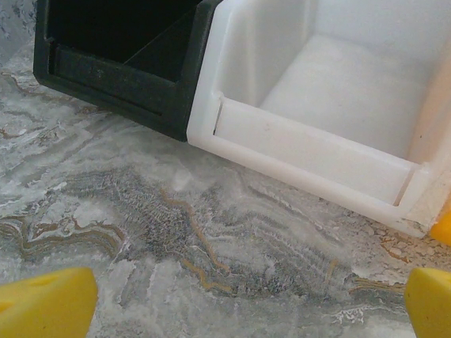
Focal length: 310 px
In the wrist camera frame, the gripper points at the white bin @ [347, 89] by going up.
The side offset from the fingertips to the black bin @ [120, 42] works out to 10.1 centimeters left.
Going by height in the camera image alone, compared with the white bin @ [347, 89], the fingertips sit lower.
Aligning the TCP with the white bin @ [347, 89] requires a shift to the right.
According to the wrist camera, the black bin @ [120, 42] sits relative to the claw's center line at 5.7 centimeters up.
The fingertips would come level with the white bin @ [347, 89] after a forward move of 16.2 centimeters.
